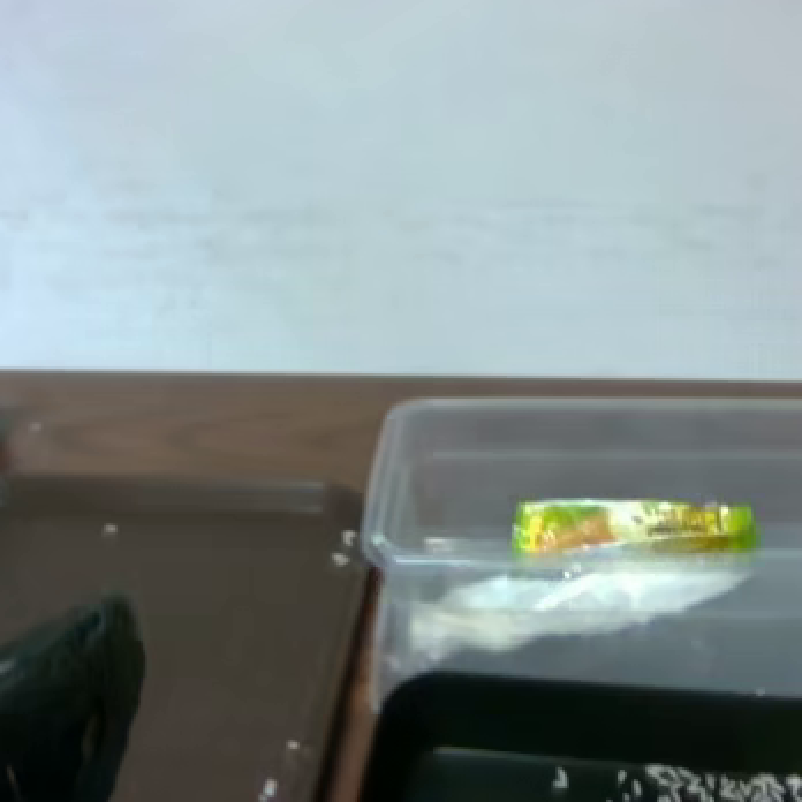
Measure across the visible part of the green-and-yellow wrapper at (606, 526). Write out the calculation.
Physical size ≈ 13.1 cm
Edges: (514, 528), (754, 525)
Size in the image = √((754 - 514)² + (528 - 525)²) = 240 px
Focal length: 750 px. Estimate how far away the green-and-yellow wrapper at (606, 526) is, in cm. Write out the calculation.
Distance = focal length × physical size / size in the image = 750 × 13.1 / 240 = 40.9 cm
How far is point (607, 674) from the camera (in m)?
0.335
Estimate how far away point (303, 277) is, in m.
0.622
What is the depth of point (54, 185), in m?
0.585
